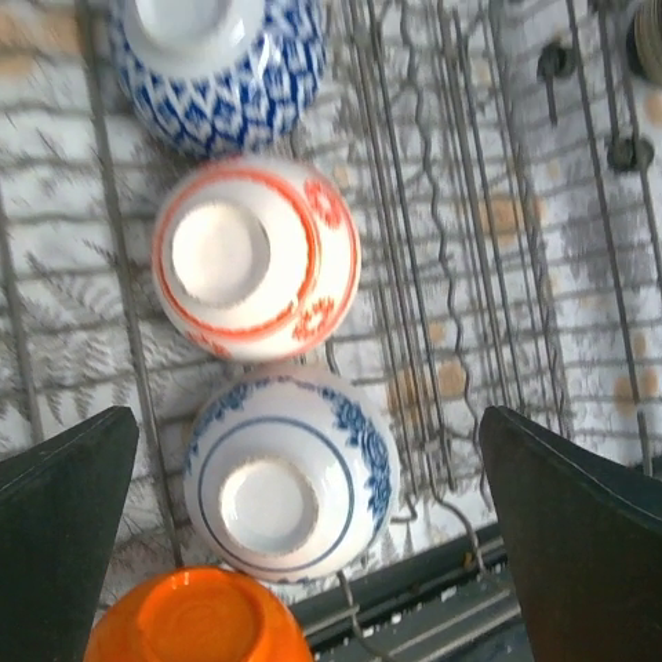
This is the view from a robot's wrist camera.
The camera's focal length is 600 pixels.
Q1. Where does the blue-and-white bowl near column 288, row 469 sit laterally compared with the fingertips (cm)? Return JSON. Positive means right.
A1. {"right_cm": -1.2}

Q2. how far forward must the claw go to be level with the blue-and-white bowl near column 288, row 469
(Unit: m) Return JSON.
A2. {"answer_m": 0.045}

